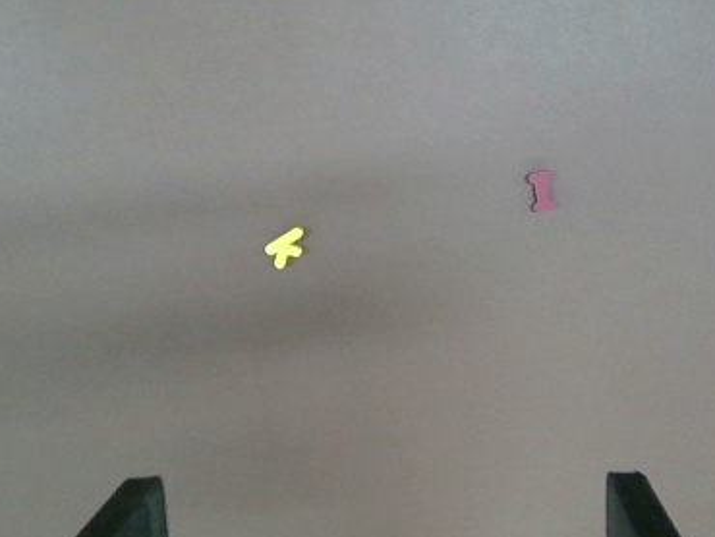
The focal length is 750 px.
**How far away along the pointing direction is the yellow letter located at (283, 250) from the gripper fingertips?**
About 0.435 meters.

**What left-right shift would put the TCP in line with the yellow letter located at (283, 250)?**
0.108 meters left.

